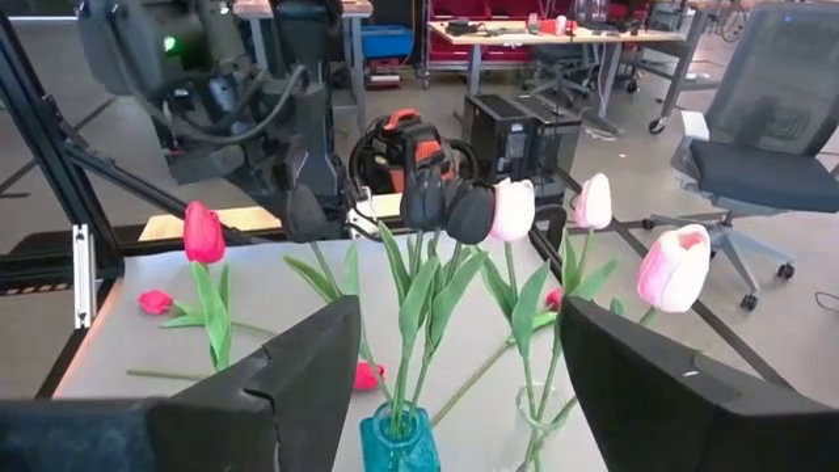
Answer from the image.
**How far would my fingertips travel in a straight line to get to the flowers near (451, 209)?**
19.0 cm

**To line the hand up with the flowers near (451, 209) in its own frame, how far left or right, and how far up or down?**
right: 1.0 cm; down: 2.9 cm

